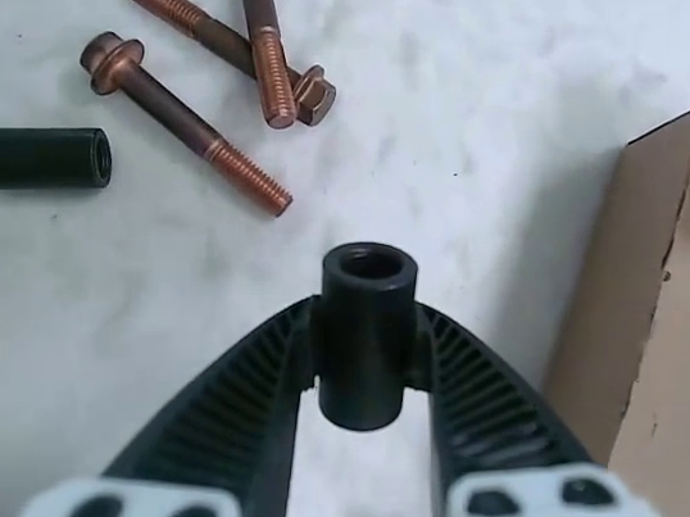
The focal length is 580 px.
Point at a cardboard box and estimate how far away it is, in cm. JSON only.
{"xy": [671, 372], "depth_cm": 20.6}
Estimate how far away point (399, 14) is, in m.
0.21
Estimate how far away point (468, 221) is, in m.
0.20
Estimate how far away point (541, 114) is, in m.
0.22
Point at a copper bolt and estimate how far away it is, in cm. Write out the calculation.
Location: (113, 58)
Edge pixels: (92, 41), (241, 191)
Size in the image = sqrt((241 - 92)^2 + (191 - 41)^2) = 211 px
Physical size: about 6.3 cm
Depth = focal length * physical size / size in the image = 580 * 6.3 / 211 = 17.3 cm
